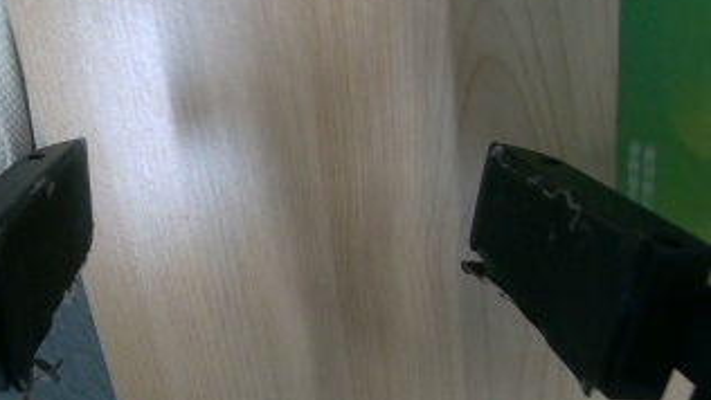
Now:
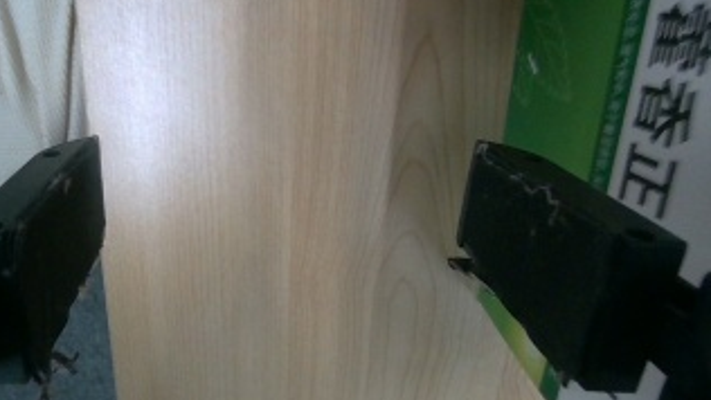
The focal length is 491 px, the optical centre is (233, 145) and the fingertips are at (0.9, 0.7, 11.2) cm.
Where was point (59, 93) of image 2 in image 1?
[12, 83]
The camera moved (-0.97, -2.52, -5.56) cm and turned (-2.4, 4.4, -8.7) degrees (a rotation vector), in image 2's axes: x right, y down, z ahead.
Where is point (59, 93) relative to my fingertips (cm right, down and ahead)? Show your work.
In image 1: (12, 83)
Lens distortion: small
Without the rotation = (12, 83) rotated by (2.4, -4.4, 8.7) degrees = (-23, 22)
Parallax in x = -23 - 59 = -82 px
Pixels from centre = -23 - 233 = -256 px
Depth = (focal length * move right - pixels from centre * move ahead) / parallax = (491 * (-0.97) - (-256) * (-5.56)) / (-82) = (-476.27 - 1423.36) / (-82) = -1899.63 / (-82) = 23.2 cm
Right of the camera = (x - centre x) * depth / focal length = (59 - 233) * 23.2 / 491 = -8.2 cm
Down from the camera = (y - centre y) * depth / focal length = (93 - 145) * 23.2 / 491 = -2.5 cm
Offset = (right, down, depth) - fingertips = (-8.2, -2.5, 23.2) - (0.9, 0.7, 11.2) = (-9.1, -3.2, 12.0) cm
Would closing now pinch that exact spot? no
